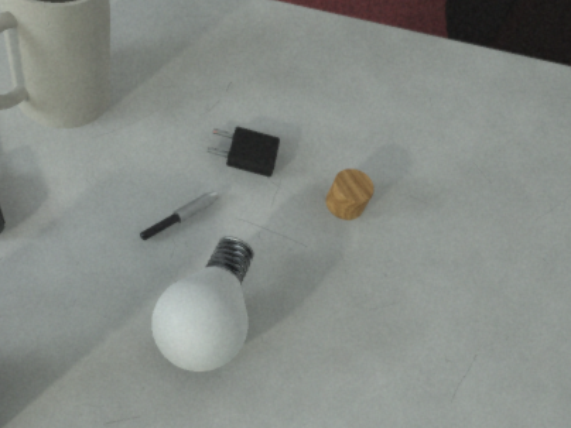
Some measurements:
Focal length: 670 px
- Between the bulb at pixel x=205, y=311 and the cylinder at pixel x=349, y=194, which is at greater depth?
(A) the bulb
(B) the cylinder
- B
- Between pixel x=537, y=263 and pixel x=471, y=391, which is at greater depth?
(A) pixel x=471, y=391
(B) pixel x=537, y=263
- B
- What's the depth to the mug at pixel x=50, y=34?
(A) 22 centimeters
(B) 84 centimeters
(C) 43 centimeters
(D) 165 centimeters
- C
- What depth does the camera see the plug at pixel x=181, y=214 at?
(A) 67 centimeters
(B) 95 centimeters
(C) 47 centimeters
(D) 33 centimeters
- C
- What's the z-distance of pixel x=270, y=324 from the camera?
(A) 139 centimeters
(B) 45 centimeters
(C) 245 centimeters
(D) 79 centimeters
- B
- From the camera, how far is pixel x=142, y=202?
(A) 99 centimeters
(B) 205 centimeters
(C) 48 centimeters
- C
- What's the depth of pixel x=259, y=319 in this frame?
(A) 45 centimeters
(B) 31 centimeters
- A
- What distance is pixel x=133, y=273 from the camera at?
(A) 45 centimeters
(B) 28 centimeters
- A
